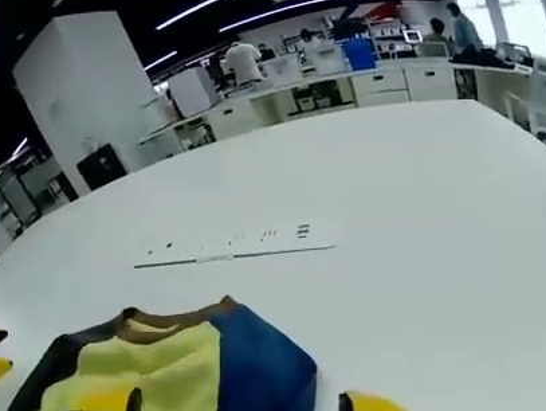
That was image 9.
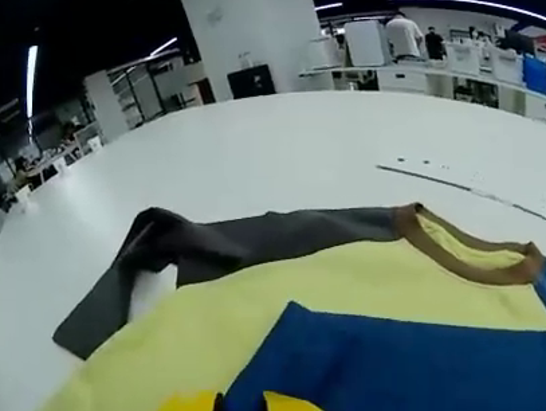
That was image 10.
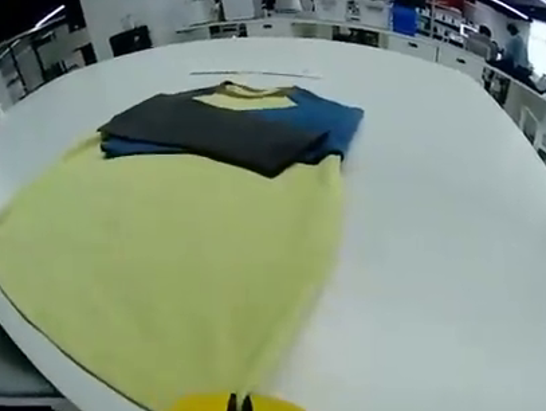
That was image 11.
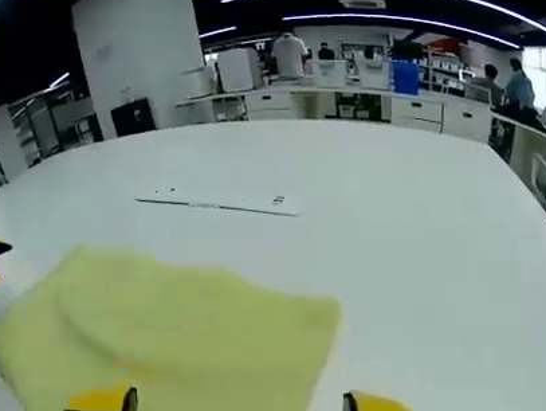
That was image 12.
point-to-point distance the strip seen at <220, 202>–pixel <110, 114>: 3.0 meters.
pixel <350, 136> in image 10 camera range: 0.4 meters.
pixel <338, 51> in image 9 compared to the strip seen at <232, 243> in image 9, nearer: The strip seen at <232, 243> in image 9.
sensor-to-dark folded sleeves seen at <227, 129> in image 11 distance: 0.3 meters.
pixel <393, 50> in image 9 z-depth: 4.5 meters.
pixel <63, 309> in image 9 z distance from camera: 0.3 meters.
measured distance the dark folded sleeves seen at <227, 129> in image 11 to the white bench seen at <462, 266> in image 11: 0.3 meters.
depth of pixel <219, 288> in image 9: 0.3 meters.
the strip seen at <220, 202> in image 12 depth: 0.4 meters.
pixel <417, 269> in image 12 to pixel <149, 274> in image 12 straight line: 0.3 meters.
